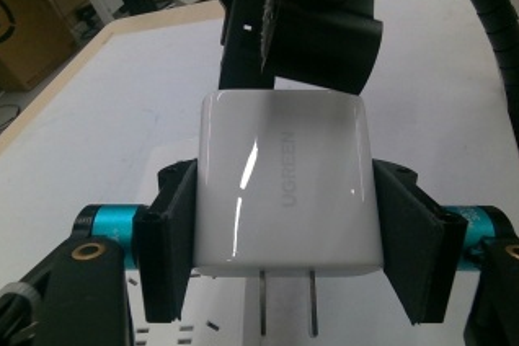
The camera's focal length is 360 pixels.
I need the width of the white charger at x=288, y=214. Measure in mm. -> My estimate is 43 millimetres.
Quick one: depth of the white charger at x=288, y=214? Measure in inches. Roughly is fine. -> 3 inches or so.
